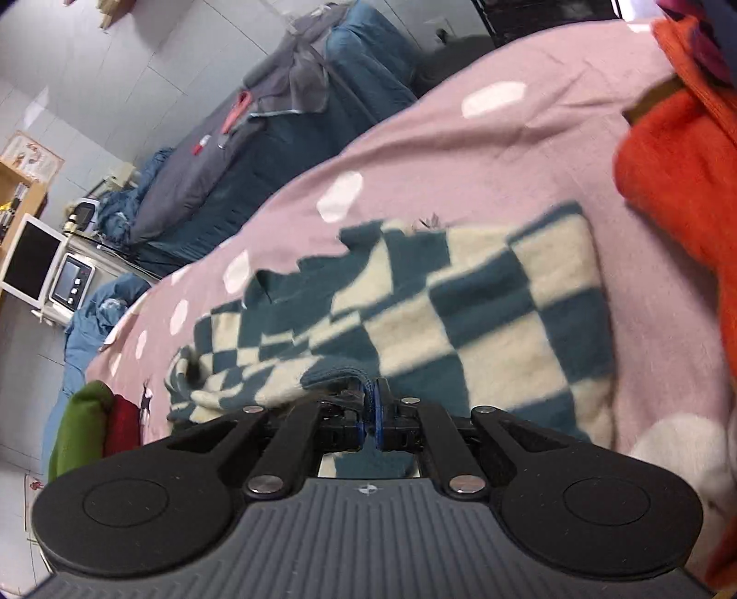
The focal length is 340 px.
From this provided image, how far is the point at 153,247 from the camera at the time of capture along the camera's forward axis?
1421 mm

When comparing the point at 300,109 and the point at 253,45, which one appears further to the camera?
the point at 253,45

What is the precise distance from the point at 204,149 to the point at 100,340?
0.72 m

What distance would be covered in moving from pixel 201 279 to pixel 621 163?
0.60 meters

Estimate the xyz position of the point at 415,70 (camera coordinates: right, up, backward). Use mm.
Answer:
(134, 701, -857)

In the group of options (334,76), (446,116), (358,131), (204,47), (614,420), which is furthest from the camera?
(204,47)

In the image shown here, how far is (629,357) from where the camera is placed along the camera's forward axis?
0.415 ft

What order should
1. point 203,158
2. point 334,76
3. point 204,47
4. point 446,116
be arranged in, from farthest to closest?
point 204,47
point 203,158
point 334,76
point 446,116

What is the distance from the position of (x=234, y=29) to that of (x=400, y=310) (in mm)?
1558

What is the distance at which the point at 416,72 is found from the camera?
33.22 inches

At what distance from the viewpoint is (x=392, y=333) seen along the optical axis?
0.656 ft

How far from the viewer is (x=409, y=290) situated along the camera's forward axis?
0.676 ft

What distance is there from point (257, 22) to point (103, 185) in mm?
1703

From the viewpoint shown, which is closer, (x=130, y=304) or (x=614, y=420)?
(x=614, y=420)

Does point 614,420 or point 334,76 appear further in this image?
point 334,76

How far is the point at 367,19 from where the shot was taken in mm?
743

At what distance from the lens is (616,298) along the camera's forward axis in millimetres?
138

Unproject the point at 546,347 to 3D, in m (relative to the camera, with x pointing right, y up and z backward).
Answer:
(0.081, -0.020, -0.143)

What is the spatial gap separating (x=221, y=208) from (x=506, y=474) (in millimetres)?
1205

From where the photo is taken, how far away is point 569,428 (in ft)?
0.40

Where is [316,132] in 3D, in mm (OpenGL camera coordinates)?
(-133, 420, -763)

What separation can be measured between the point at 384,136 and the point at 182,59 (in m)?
1.62

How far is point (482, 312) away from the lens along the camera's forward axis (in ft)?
0.56
